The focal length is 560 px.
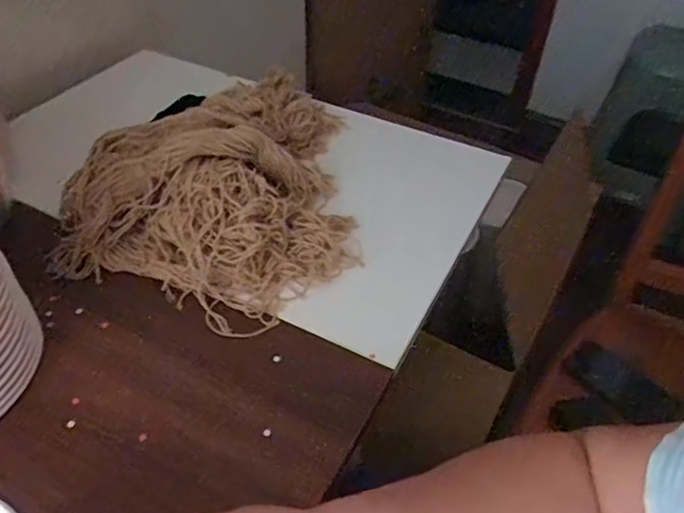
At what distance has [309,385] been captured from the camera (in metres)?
0.442

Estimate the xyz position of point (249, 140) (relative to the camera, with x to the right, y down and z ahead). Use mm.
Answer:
(-90, -113, 543)

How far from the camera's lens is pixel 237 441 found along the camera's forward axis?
0.410 metres

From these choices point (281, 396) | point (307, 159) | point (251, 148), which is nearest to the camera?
point (281, 396)

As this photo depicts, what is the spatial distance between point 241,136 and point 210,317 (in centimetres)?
17.7

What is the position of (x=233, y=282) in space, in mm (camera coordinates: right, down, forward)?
(-96, 23, 497)

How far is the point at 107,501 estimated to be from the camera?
38.2 centimetres

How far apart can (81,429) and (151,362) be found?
0.069 m

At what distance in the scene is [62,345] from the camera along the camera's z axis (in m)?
0.468

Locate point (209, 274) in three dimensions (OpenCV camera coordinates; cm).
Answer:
(-11.5, 1.6, 48.8)

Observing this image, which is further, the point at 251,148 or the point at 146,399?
the point at 251,148

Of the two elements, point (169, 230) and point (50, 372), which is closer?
point (50, 372)

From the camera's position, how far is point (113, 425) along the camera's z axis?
41.8 centimetres

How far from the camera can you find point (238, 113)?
0.606 metres

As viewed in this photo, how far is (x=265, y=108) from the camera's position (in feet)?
2.063

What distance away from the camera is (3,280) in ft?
1.399

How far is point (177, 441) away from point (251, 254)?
6.58 inches

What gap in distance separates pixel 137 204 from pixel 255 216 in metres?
0.113

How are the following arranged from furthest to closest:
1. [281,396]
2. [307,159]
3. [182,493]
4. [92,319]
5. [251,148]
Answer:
1. [307,159]
2. [251,148]
3. [92,319]
4. [281,396]
5. [182,493]

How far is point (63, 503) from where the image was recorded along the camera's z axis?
1.238 ft

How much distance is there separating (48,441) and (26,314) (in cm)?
10.5

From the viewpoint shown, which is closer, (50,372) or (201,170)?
(50,372)

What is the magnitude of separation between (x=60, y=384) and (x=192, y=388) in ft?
0.341
